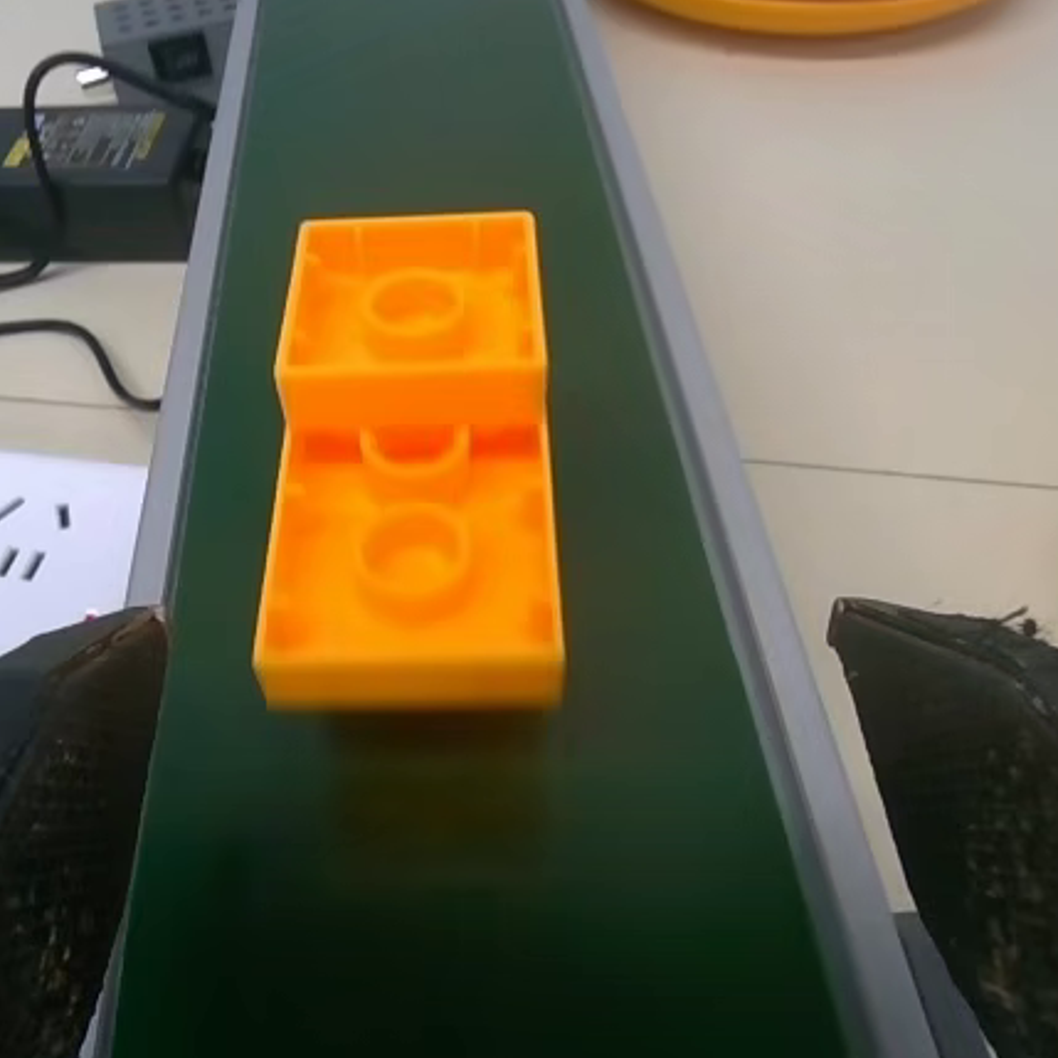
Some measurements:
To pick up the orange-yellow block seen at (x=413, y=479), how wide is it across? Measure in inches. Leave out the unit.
1.4
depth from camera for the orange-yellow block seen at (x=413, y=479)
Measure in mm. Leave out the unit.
120
